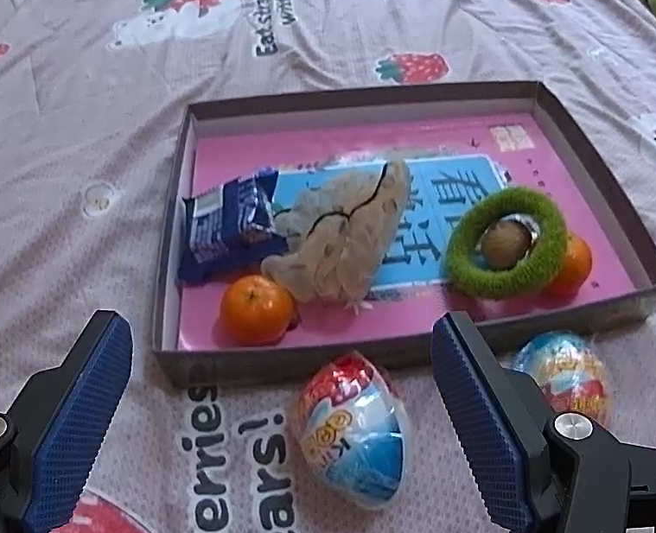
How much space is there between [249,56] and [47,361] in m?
0.348

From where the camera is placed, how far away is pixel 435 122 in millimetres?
421

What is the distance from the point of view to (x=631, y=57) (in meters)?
0.498

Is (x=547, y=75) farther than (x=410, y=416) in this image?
Yes

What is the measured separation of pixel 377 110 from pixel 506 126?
109 mm

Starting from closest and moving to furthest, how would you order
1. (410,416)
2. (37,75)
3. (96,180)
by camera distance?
(410,416) < (96,180) < (37,75)

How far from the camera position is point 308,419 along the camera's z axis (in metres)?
0.224

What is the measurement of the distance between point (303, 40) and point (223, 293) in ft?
1.010

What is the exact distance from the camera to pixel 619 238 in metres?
0.328

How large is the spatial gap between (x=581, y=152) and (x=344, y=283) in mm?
223

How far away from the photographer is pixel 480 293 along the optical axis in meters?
0.290

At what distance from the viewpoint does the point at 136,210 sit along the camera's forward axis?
35.9cm

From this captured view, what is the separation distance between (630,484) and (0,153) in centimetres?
47.8

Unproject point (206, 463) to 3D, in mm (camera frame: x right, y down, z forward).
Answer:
(-58, 100, 250)

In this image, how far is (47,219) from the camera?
34.4 centimetres

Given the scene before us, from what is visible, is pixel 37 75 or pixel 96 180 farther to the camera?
pixel 37 75

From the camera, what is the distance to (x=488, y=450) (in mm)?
89

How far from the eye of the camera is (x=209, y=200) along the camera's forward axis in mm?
330

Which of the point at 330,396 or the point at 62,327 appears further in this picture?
the point at 62,327

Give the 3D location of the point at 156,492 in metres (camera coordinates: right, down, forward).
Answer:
(-0.081, 0.115, 0.238)

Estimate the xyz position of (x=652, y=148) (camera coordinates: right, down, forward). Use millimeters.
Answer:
(283, -90, 392)

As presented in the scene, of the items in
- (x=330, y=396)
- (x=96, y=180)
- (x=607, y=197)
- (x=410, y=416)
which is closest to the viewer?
(x=330, y=396)

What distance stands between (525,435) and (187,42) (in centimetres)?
52.3
